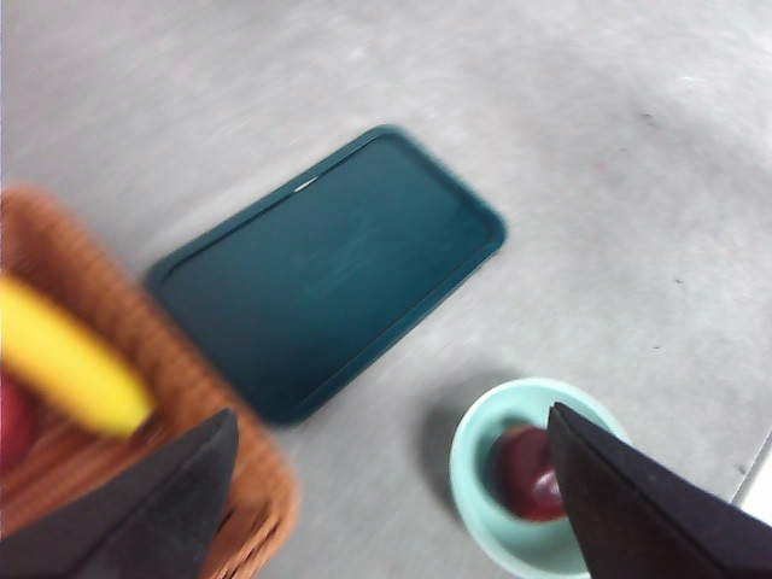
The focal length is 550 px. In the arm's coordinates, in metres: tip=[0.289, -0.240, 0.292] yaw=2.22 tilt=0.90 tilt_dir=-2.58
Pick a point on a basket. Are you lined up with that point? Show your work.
Basket: pixel (72, 397)
Going straight down, the gripper lands at: (350, 550)
Gap right in the picture: about -0.167 m
Gap up in the picture: about 0.074 m
Picture right, in the arm's axes = (cos(yaw), sin(yaw)) = (cos(2.22), sin(2.22)) = (-0.605, 0.797)
Picture up, in the arm's axes = (-sin(yaw), cos(yaw)) = (-0.797, -0.605)
Move = gap right * picture right + gap up * picture up = -0.167 * (-0.605, 0.797) + 0.074 * (-0.797, -0.605) = (0.042, -0.178) m
Goal = tip + move = (0.289, -0.240) + (0.042, -0.178) = (0.331, -0.418) m
Length of the move = sqrt(0.042^2 + (-0.178)^2) = 0.183 m
Lined up (within 0.02 m)? 0.183 >= 0.02, so no
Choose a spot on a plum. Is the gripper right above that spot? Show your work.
Plum: pixel (532, 473)
Going straight down, the gripper lands at: (350, 550)
Gap right in the picture: about 0.109 m
Gap up in the picture: about 0.040 m
Picture right, in the arm's axes = (cos(yaw), sin(yaw)) = (cos(2.22), sin(2.22)) = (-0.605, 0.797)
Picture up, in the arm's axes = (-sin(yaw), cos(yaw)) = (-0.797, -0.605)
Move = gap right * picture right + gap up * picture up = 0.109 * (-0.605, 0.797) + 0.040 * (-0.797, -0.605) = (-0.098, 0.063) m
Goal = tip + move = (0.289, -0.240) + (-0.098, 0.063) = (0.191, -0.177) m
Length of the move = sqrt((-0.098)^2 + 0.063^2) = 0.117 m
Lined up (within 0.02 m)? 0.117 >= 0.02, so no
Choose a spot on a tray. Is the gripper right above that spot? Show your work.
Tray: pixel (326, 273)
Going straight down, the gripper lands at: (350, 550)
Gap right in the picture: about -0.028 m
Gap up in the picture: about 0.197 m
Picture right, in the arm's axes = (cos(yaw), sin(yaw)) = (cos(2.22), sin(2.22)) = (-0.605, 0.797)
Picture up, in the arm's axes = (-sin(yaw), cos(yaw)) = (-0.797, -0.605)
Move = gap right * picture right + gap up * picture up = -0.028 * (-0.605, 0.797) + 0.197 * (-0.797, -0.605) = (-0.140, -0.142) m
Goal = tip + move = (0.289, -0.240) + (-0.140, -0.142) = (0.149, -0.382) m
Length of the move = sqrt((-0.140)^2 + (-0.142)^2) = 0.199 m
Lined up (within 0.02 m)? 0.199 >= 0.02, so no
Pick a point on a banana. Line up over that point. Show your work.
Banana: pixel (72, 362)
Going straight down, the gripper lands at: (350, 550)
Gap right in the picture: about -0.170 m
Gap up in the picture: about 0.093 m
Picture right, in the arm's axes = (cos(yaw), sin(yaw)) = (cos(2.22), sin(2.22)) = (-0.605, 0.797)
Picture up, in the arm's axes = (-sin(yaw), cos(yaw)) = (-0.797, -0.605)
Move = gap right * picture right + gap up * picture up = -0.170 * (-0.605, 0.797) + 0.093 * (-0.797, -0.605) = (0.029, -0.192) m
Goal = tip + move = (0.289, -0.240) + (0.029, -0.192) = (0.318, -0.432) m
Length of the move = sqrt(0.029^2 + (-0.192)^2) = 0.194 m
Already lined up (within 0.02 m)? 0.194 >= 0.02, so no
